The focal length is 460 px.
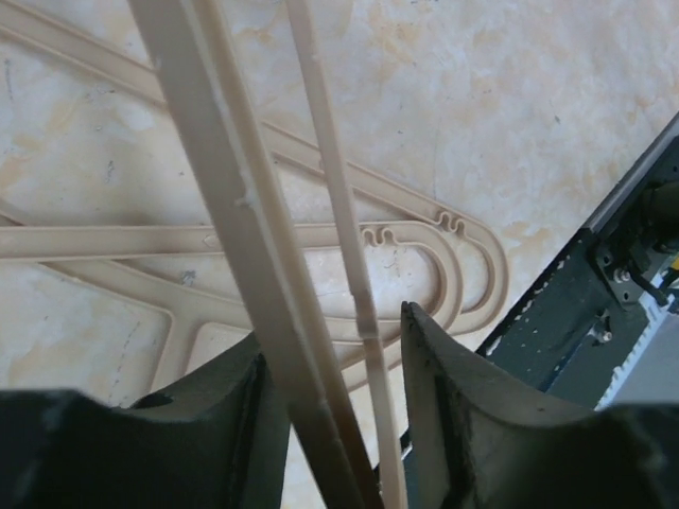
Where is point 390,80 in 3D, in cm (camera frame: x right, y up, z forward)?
(3.4, 11.5, 30.1)

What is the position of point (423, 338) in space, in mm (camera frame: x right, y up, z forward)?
(20, -20, 107)

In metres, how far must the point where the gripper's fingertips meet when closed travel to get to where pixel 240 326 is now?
0.118

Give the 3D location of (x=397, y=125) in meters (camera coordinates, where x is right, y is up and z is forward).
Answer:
(0.038, 0.085, 0.303)

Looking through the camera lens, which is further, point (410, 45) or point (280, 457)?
point (410, 45)

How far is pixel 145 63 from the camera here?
234mm

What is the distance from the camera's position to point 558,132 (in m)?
0.373

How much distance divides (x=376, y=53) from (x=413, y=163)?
0.247 feet

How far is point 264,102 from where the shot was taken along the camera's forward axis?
262 mm

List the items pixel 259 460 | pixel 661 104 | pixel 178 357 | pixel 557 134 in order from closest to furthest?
pixel 259 460, pixel 178 357, pixel 557 134, pixel 661 104

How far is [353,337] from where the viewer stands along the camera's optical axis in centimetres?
27.9

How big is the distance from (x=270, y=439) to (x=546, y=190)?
33.8 centimetres

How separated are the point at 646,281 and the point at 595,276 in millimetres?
57

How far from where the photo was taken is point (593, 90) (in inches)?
15.56

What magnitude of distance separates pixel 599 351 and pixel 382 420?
21.4 cm

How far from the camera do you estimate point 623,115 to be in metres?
0.413

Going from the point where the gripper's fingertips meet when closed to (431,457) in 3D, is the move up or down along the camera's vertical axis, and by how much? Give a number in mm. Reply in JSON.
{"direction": "down", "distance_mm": 21}

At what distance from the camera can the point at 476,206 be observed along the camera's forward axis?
33.1 centimetres

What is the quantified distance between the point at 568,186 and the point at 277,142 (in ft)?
0.828

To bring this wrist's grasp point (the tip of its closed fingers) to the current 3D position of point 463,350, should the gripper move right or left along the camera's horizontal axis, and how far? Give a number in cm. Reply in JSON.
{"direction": "right", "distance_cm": 2.4}

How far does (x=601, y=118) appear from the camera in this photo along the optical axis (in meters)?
0.398

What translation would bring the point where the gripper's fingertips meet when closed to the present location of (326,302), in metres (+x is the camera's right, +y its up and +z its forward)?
(-0.011, -0.009, 0.125)

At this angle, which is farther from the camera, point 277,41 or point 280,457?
point 277,41

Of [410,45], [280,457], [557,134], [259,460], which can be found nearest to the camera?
[259,460]

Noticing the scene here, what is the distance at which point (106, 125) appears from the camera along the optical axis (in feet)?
0.742

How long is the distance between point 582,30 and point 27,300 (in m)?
0.454

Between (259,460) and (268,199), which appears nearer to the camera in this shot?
(268,199)
